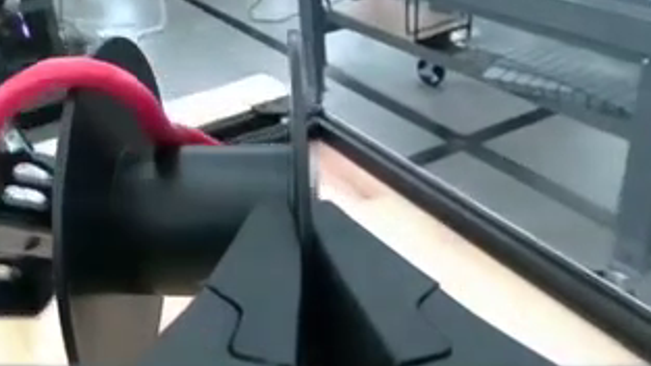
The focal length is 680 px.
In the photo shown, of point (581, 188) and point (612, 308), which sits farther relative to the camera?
point (581, 188)

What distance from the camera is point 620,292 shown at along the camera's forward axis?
48.4cm

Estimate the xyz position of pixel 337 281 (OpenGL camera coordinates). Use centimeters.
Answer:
(0.1, -1.1, -7.9)

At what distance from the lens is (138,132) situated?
0.134 metres

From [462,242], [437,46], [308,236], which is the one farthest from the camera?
[437,46]

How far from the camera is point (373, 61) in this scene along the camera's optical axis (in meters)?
2.839

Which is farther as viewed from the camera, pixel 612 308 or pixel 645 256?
pixel 645 256

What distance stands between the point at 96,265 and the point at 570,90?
147.3 cm

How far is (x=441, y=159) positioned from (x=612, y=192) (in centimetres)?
47.1

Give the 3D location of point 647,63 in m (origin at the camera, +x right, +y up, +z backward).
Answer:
(0.566, 0.217, -1.257)

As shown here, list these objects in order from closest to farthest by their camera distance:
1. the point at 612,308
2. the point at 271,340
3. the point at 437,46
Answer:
the point at 271,340 → the point at 612,308 → the point at 437,46

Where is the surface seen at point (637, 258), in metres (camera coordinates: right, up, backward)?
(0.622, -0.148, -1.470)

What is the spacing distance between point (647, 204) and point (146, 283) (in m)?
1.416

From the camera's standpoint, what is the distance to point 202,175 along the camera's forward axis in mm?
127

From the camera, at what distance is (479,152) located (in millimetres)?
2169

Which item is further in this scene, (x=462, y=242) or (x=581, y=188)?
(x=581, y=188)

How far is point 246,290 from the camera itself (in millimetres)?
73

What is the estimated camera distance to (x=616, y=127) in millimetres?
1405

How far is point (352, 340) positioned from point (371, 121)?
2.323 m

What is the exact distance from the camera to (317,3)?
6.907ft

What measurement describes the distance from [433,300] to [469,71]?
1.658 meters

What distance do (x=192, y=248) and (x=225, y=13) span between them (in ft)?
11.822

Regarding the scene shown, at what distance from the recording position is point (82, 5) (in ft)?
12.649
